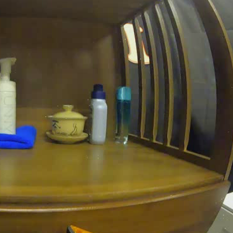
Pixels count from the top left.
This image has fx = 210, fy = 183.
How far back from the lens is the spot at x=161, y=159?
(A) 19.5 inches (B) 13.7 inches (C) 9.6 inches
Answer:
(B)
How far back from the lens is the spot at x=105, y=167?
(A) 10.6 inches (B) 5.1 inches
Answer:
(A)
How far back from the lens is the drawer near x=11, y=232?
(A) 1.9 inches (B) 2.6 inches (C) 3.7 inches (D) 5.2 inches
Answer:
(D)
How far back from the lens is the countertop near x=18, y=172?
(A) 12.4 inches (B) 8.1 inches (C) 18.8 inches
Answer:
(B)
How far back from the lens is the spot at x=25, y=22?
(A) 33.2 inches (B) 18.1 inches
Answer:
(B)
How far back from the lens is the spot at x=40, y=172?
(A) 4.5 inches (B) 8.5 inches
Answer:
(B)
